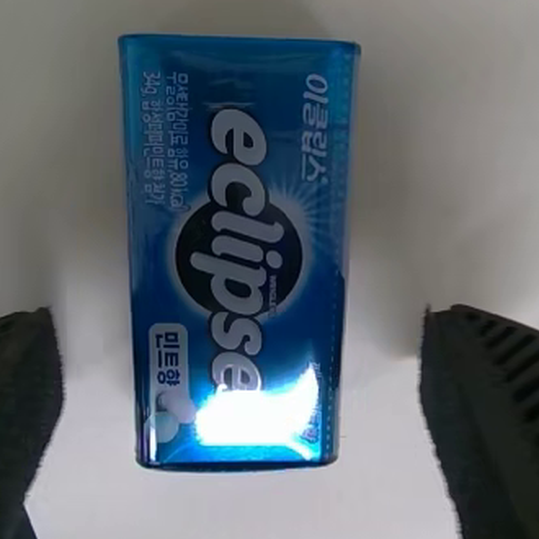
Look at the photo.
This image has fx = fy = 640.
[INFO] object width the blue box: 3.7 cm
[INFO] the blue box distance to camera: 10.3 cm
[INFO] the blue box len: 7.5 cm
